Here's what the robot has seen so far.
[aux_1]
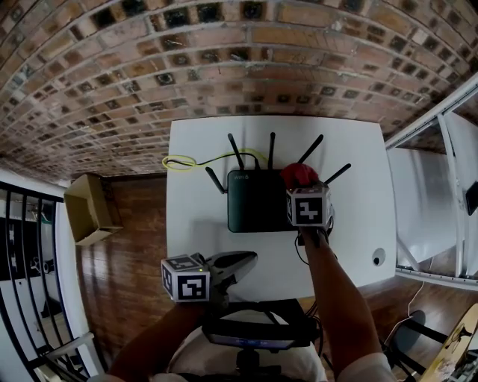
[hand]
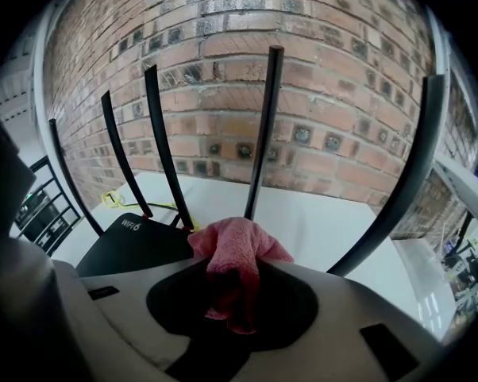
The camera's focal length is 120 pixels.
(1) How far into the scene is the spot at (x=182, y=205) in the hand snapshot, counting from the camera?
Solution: Seen from the camera, the spot at (x=182, y=205) in the hand snapshot lies at a depth of 0.143 m.
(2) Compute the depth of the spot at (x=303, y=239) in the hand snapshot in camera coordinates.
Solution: The spot at (x=303, y=239) in the hand snapshot is at a depth of 0.203 m.
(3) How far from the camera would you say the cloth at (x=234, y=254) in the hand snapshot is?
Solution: The photo places the cloth at (x=234, y=254) in the hand snapshot at a depth of 0.082 m.
